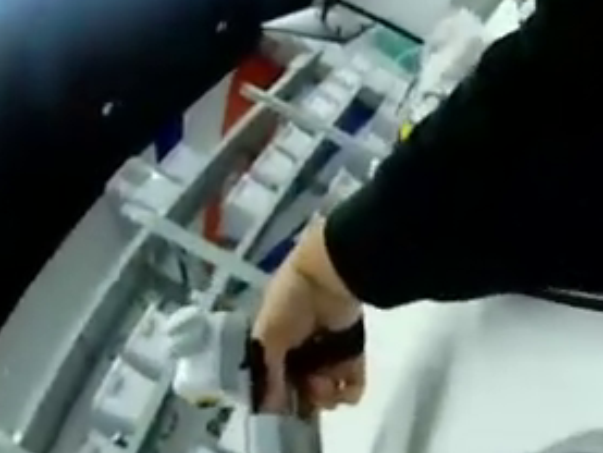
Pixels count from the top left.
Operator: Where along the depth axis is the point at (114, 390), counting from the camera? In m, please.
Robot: about 2.02 m
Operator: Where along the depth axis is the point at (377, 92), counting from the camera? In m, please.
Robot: about 4.66 m
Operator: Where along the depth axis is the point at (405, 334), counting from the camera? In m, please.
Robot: about 0.45 m
